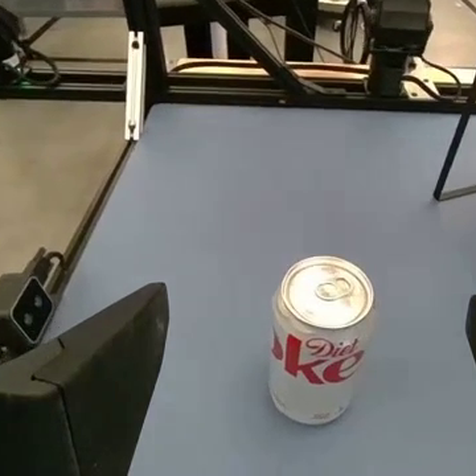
0.2 m forward along the gripper axis — would that still leave it short of the Diet Coke can at [324, 323]? Answer in JSON.
Answer: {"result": false}
Hey, is the hand aimed at the Diet Coke can at [324, 323] to within about 0.031 m? Answer in JSON.
Answer: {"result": false}
